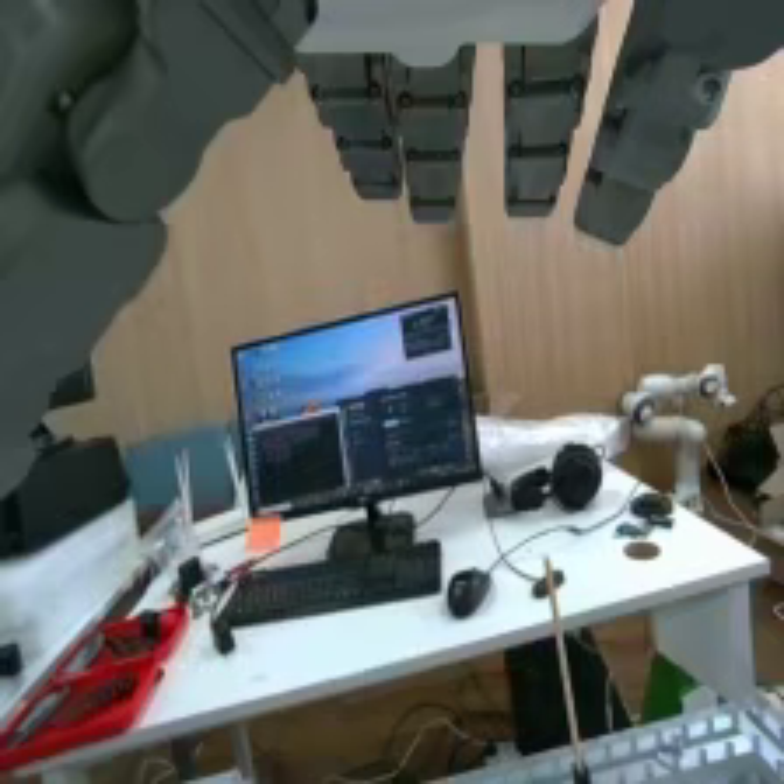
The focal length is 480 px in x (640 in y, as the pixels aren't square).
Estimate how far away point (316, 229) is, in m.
2.722
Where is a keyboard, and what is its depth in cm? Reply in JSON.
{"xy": [327, 586], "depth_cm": 94.2}
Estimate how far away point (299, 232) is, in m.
2.719
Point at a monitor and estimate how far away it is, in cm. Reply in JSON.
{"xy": [369, 411], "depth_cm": 108.4}
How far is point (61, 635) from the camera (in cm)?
100.4
